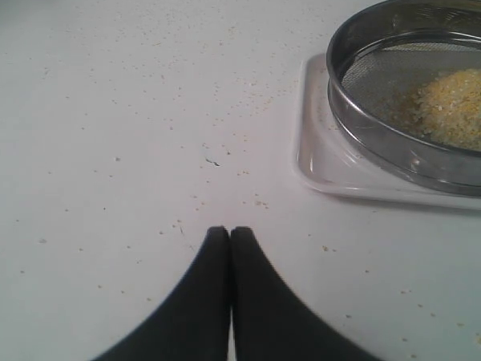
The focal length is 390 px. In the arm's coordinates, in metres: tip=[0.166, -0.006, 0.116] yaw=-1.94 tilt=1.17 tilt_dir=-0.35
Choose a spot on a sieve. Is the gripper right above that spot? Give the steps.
Sieve: at (405, 40)
Where the gripper would land: below the picture
Error right in the picture ≈ 0.177 m
Error up in the picture ≈ 0.307 m
Picture right, in the arm's axes = (cos(yaw), sin(yaw)) = (cos(-1.94), sin(-1.94)) = (-0.361, -0.933)
Picture up, in the arm's axes = (-sin(yaw), cos(yaw)) = (0.933, -0.361)
Move = error right * picture right + error up * picture up = 0.177 * (-0.361, -0.933) + 0.307 * (0.933, -0.361) = (0.223, -0.276) m
New position = tip + move = (0.166, -0.006) + (0.223, -0.276) = (0.389, -0.282) m
Distance to move = sqrt(0.223^2 + (-0.276)^2) = 0.355 m
Lined up (within 0.02 m)? 0.355 >= 0.02, so no
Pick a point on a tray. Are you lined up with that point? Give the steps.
Tray: at (330, 164)
Where the gripper would land: below the picture
Error right in the picture ≈ 0.079 m
Error up in the picture ≈ 0.157 m
Picture right, in the arm's axes = (cos(yaw), sin(yaw)) = (cos(-1.94), sin(-1.94)) = (-0.361, -0.933)
Picture up, in the arm's axes = (-sin(yaw), cos(yaw)) = (0.933, -0.361)
Move = error right * picture right + error up * picture up = 0.079 * (-0.361, -0.933) + 0.157 * (0.933, -0.361) = (0.118, -0.130) m
New position = tip + move = (0.166, -0.006) + (0.118, -0.130) = (0.284, -0.136) m
Distance to move = sqrt(0.118^2 + (-0.130)^2) = 0.176 m
Lined up (within 0.02 m)? 0.176 >= 0.02, so no
